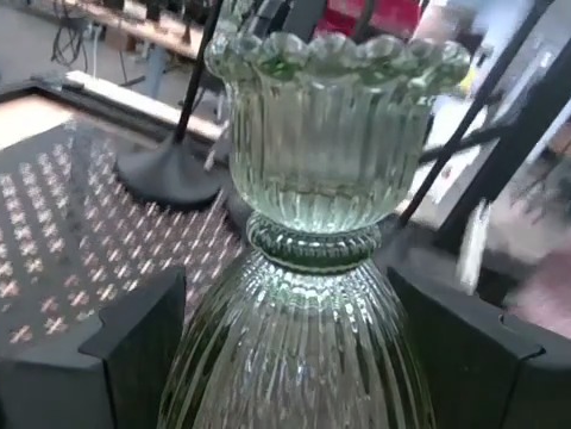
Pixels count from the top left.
- how far the black stemmed holder located at [164, 178] from gripper fingers
I need it in millimeters. Reply in plain English.
- About 150 millimeters from the black stemmed holder located at [164, 178].
